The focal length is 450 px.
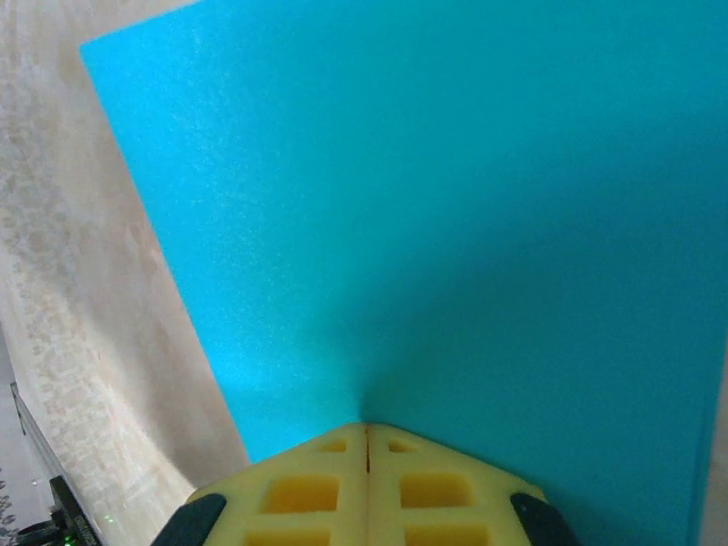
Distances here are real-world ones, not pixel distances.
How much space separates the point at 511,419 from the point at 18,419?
75.2 cm

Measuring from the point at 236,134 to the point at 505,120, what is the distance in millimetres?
59

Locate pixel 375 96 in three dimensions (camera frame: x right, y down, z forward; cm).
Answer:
(0.2, -2.9, 7.1)

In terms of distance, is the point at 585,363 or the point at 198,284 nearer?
the point at 585,363

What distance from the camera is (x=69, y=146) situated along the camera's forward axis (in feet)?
0.633

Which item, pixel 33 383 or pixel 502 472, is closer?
pixel 502 472

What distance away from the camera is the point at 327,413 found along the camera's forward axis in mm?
102

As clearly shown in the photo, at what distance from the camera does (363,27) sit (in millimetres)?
68

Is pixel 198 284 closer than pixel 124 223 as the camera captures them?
Yes

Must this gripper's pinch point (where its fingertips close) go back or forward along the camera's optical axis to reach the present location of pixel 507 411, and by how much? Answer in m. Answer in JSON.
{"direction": "back", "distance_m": 0.022}

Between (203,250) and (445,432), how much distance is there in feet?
0.253

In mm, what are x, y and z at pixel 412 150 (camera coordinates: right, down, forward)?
(8, -20, 70)

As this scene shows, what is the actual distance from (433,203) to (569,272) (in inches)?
0.88

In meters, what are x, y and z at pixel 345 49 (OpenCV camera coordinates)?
(-0.003, -0.037, 0.072)

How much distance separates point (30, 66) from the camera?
0.208 metres

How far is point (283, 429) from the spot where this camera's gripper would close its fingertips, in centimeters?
3.1

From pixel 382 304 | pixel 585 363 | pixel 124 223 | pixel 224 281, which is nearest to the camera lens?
pixel 585 363

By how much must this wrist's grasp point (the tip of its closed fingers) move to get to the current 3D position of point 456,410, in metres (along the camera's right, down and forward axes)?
(0.016, -0.012, -0.015)

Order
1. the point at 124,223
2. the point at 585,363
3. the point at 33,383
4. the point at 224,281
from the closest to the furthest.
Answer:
the point at 585,363, the point at 224,281, the point at 124,223, the point at 33,383

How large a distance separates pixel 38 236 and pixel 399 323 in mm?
292

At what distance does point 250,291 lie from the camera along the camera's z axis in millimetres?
109

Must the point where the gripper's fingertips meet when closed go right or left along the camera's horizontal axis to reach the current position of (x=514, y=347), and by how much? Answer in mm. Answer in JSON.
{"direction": "right", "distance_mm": 22}

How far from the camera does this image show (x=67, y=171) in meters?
0.204

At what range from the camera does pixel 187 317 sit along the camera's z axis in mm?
147

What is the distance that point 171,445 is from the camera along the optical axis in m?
0.188

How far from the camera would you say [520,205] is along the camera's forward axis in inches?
2.43

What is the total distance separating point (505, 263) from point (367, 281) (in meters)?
0.027
